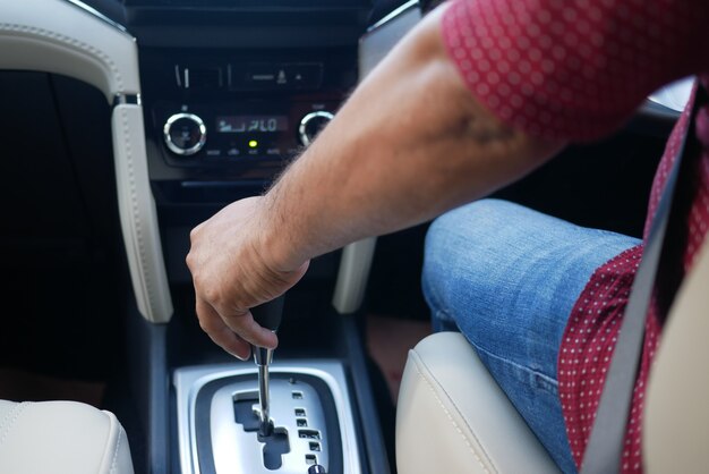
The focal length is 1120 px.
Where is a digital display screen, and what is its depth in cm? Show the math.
Position in the image: (252, 124)
Edge pixels: (216, 125), (287, 123)
Apparent size = sqrt((287 - 216)^2 + (125 - 123)^2) = 71 px
Physical size: about 8.6 cm
Depth = focal length * physical size / apparent size = 1120 * 8.6 / 71 = 135.7 cm
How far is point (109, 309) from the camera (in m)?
1.763
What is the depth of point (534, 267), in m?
1.044
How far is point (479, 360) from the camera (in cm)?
107.7
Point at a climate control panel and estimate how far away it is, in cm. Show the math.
Position in the image: (239, 132)
Edge pixels: (162, 136), (332, 118)
Apparent size = sqrt((332 - 162)^2 + (136 - 118)^2) = 171 px
Physical size: about 20.8 cm
Depth = focal length * physical size / apparent size = 1120 * 20.8 / 171 = 136.2 cm
